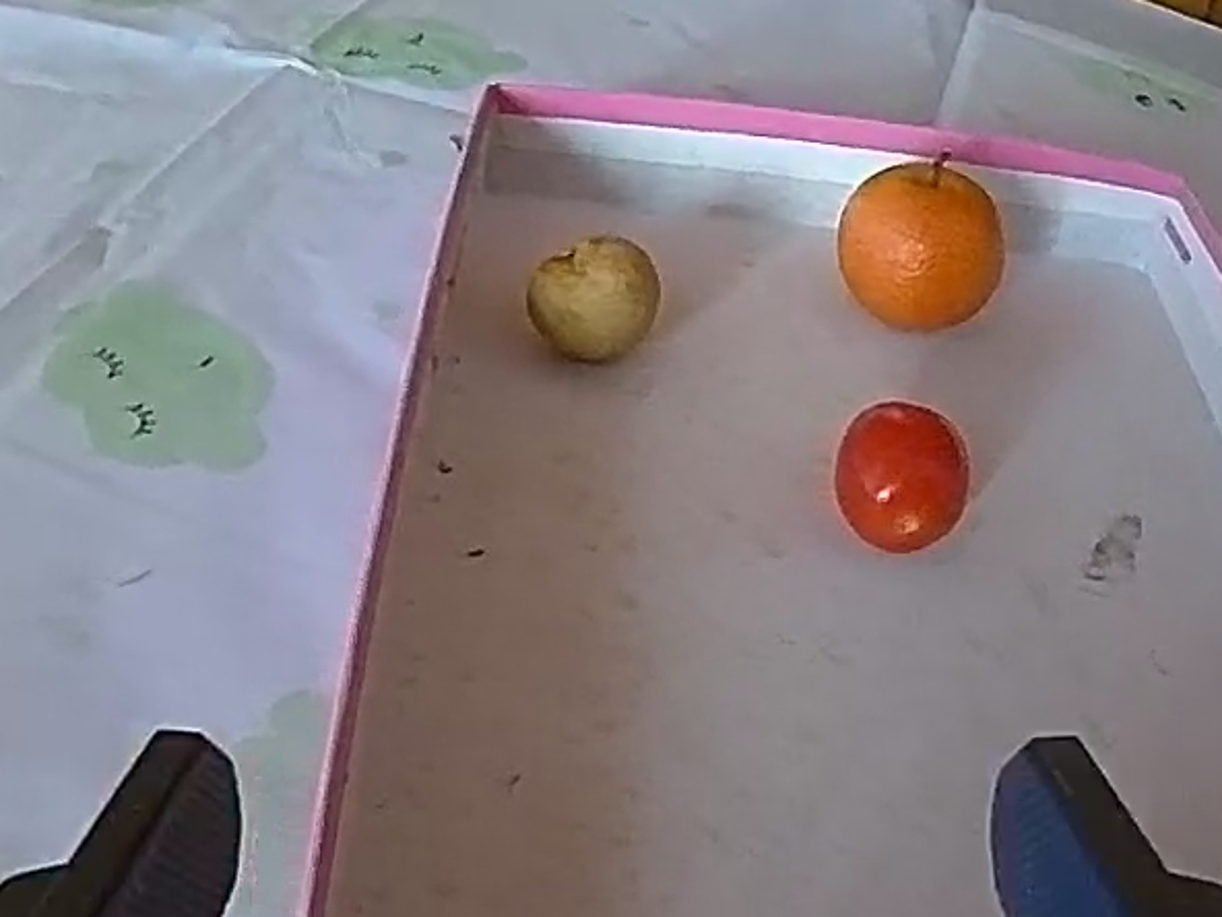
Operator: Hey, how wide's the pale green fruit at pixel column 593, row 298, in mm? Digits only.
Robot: 28
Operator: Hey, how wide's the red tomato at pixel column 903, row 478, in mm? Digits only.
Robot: 27
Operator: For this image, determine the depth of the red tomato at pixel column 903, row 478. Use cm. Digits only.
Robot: 22.8
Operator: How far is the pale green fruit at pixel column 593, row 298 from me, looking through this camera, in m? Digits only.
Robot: 0.257
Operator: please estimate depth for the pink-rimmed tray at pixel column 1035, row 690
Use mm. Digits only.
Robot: 219
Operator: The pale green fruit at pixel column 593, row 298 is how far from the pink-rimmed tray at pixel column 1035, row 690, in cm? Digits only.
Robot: 11.6
